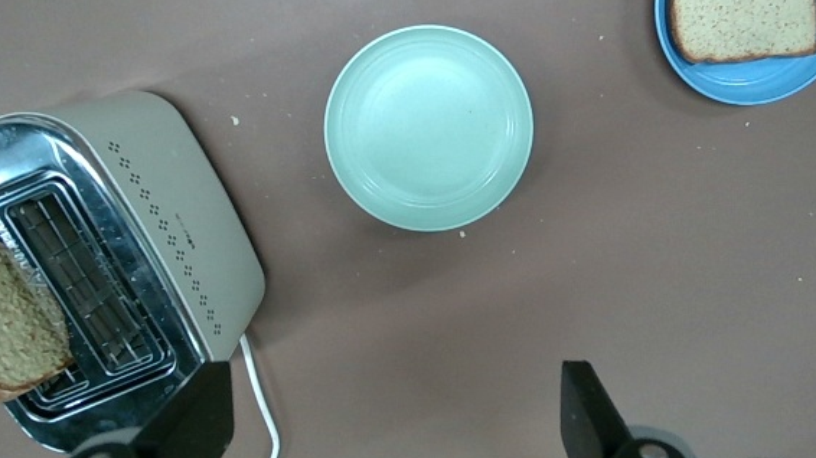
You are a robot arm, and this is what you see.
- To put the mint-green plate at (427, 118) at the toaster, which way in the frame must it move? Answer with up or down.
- down
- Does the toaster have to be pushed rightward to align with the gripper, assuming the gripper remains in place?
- yes
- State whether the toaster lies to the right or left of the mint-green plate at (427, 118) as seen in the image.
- left
